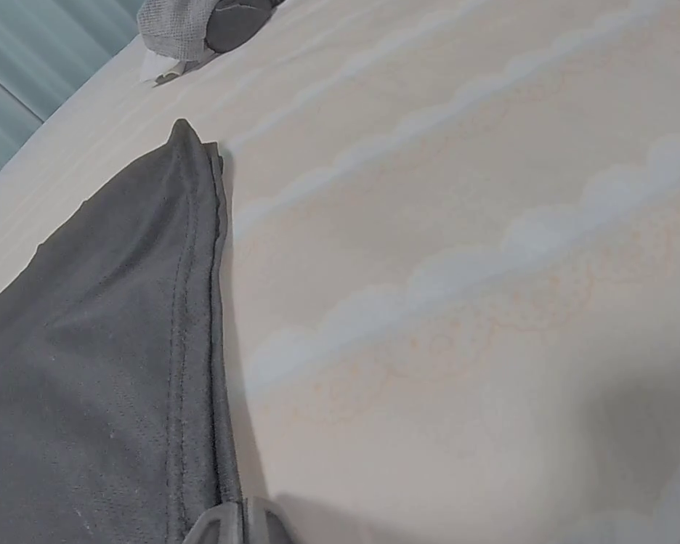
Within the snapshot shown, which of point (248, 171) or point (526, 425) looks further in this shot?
point (248, 171)

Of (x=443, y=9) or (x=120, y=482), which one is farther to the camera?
(x=443, y=9)

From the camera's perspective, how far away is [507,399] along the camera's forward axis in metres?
0.084

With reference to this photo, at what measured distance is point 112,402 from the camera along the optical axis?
0.110 metres

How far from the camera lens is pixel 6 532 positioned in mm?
88

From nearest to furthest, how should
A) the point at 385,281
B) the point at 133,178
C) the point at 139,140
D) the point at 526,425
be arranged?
1. the point at 526,425
2. the point at 385,281
3. the point at 133,178
4. the point at 139,140

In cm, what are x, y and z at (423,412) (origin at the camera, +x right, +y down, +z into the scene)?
(2.1, 3.3, 8.9)

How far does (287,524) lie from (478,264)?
3.26 inches

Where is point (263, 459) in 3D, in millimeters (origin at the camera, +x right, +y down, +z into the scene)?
(-19, 52, 95)

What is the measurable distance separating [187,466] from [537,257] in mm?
111

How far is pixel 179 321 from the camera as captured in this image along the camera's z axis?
124 millimetres

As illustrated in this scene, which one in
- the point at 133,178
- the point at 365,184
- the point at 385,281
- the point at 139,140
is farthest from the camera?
the point at 139,140

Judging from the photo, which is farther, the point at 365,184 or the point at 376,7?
the point at 376,7

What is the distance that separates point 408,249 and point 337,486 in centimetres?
7.1

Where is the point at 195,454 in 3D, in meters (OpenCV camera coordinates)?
(-0.038, 0.050, 0.091)

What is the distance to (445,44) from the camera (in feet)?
0.600

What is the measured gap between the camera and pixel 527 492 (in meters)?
0.071

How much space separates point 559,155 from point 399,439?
10.0 centimetres

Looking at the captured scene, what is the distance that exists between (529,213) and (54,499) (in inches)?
7.17

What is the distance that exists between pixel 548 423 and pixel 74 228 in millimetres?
234

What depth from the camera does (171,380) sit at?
10.9cm

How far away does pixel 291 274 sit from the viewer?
13.3 centimetres

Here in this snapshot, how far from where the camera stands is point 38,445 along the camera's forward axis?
10.8 centimetres
